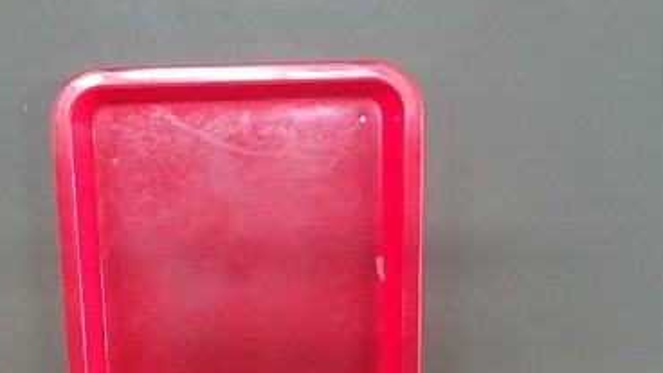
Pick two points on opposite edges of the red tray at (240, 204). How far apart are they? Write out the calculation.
True size ≈ 26.7 cm
Edges: (65, 282), (418, 282)
Size in the image = 418 - 65 = 353 px
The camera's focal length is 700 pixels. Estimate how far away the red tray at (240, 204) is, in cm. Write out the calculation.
Depth = focal length * true size / size in the image = 700 * 26.7 / 353 = 52.9 cm
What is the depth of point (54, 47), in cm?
52.4
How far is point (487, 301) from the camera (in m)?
0.548
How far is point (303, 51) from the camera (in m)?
0.521
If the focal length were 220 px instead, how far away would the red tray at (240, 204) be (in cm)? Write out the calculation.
Depth = focal length * true size / size in the image = 220 * 26.7 / 353 = 16.6 cm
